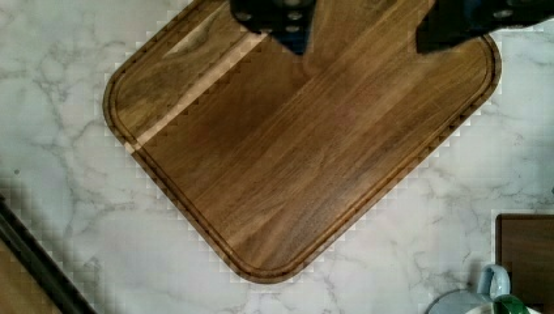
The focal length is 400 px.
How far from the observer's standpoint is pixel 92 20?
504mm

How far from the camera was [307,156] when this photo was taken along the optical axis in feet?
1.478

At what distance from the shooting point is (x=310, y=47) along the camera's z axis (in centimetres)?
46.6

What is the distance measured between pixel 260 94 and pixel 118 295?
0.277 meters

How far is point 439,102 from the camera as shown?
457mm

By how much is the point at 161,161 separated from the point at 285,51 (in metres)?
0.191

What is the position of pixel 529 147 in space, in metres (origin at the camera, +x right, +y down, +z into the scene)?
(0.279, -0.006, 0.458)

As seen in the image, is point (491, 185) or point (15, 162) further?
point (15, 162)

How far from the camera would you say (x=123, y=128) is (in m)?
0.475

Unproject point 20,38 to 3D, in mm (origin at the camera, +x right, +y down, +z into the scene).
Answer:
(-330, -143, 505)

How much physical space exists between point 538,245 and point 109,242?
1.560ft

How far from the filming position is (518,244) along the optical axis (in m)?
0.438

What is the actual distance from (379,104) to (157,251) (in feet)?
0.991

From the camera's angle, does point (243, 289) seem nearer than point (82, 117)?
Yes

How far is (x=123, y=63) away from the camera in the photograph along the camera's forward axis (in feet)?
1.608

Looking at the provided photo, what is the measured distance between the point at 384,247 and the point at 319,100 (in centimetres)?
18.1

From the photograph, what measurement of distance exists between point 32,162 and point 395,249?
436 millimetres

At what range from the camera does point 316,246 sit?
43.9 cm

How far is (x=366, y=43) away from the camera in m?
0.465

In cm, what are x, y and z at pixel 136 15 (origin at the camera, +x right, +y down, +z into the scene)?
(-18.2, -17.1, 50.2)
